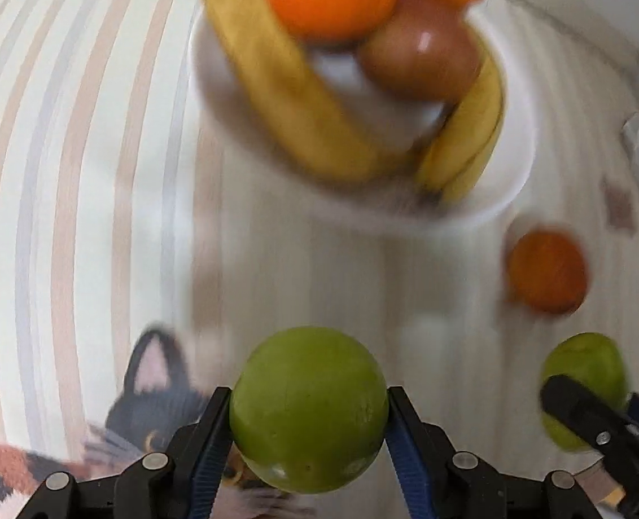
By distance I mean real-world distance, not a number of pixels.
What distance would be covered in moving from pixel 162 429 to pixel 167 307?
66mm

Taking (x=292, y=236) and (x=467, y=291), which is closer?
(x=292, y=236)

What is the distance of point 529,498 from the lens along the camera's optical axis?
0.056 metres

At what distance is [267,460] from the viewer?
85 mm

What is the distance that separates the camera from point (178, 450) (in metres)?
0.073

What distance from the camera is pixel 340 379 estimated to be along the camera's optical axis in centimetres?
9.4

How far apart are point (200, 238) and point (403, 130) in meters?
0.129

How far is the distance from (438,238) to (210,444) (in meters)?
0.168

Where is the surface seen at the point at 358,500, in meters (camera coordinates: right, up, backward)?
(0.025, -0.146, -0.173)

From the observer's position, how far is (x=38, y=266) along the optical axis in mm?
148

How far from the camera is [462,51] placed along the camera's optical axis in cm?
14.4

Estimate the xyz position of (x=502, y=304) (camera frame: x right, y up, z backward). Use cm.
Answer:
(12.1, -2.7, -20.6)

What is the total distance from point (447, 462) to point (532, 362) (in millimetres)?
189

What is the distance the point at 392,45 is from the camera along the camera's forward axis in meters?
0.143

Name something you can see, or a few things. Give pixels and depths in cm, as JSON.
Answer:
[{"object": "green apple", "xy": [307, 408], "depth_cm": 8.8}, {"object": "red apple", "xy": [420, 58], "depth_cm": 14.3}, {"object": "white plate", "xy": [513, 168], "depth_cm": 18.2}]

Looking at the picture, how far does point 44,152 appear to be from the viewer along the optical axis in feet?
0.502

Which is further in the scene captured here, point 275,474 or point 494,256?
point 494,256

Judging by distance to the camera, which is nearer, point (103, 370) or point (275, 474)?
point (275, 474)
